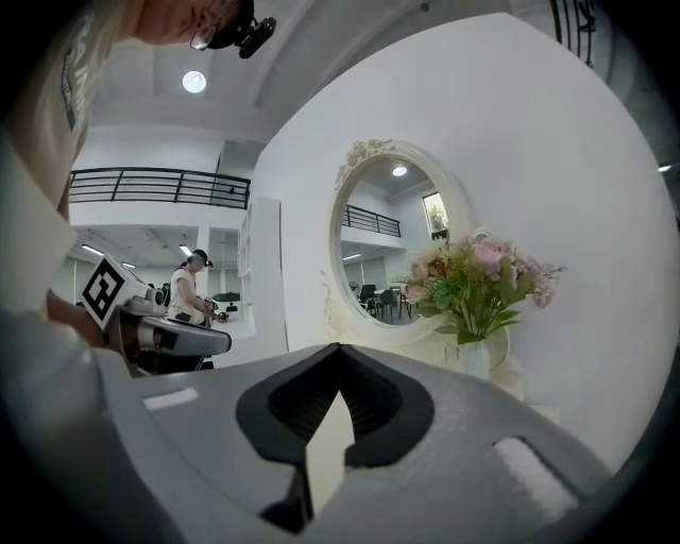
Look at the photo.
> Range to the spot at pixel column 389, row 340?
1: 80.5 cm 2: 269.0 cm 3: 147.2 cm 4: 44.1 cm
4
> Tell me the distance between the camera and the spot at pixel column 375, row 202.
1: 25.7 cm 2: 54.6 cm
2
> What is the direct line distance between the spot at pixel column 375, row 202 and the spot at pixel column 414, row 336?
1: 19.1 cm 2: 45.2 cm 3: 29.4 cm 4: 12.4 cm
2
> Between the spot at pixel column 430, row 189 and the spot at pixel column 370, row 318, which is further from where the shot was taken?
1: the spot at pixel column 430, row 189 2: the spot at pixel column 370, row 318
2
